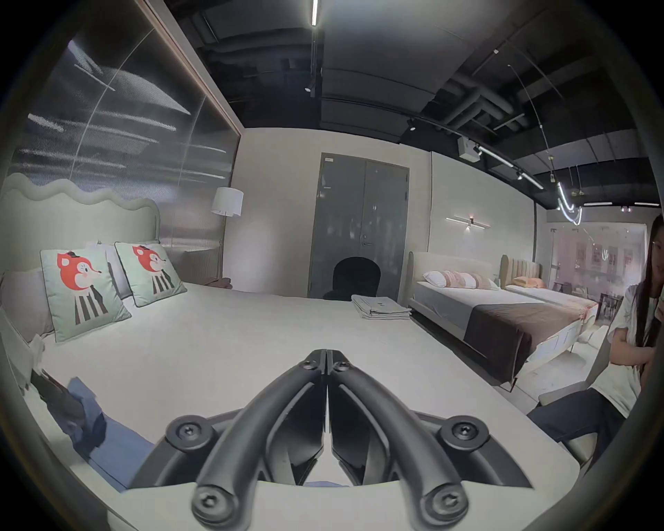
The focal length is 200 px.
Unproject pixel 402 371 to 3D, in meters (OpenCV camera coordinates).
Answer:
(0.227, 0.336, 0.549)

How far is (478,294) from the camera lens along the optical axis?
6.480ft

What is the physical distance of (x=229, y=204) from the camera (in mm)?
1953

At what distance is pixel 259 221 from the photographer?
274.3 centimetres

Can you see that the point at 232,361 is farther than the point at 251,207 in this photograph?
No

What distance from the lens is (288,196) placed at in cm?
274.6

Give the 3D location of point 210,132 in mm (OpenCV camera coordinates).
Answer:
(-1509, -1672, 1760)

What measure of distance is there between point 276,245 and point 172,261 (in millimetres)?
1499

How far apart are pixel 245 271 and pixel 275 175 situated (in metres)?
1.528

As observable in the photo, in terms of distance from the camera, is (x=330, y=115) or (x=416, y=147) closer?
(x=330, y=115)

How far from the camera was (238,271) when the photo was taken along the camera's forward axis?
278.0 centimetres

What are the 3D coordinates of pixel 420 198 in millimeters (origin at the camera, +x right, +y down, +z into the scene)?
(1449, -1112, 2903)

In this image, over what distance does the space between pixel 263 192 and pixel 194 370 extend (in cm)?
277.2

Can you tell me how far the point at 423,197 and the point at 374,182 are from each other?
86.9 cm

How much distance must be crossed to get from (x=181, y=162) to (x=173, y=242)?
2.695ft

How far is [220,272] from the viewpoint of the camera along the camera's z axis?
8.660 feet

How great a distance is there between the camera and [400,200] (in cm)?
288.4

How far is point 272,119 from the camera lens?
2599 mm

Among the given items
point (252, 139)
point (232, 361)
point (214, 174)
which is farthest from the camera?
point (252, 139)

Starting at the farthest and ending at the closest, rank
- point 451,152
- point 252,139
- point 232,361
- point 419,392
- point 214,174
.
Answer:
point 451,152 → point 252,139 → point 214,174 → point 232,361 → point 419,392

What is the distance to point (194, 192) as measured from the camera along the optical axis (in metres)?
1.779

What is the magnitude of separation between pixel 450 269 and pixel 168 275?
344.7 cm

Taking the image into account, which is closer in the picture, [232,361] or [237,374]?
[237,374]
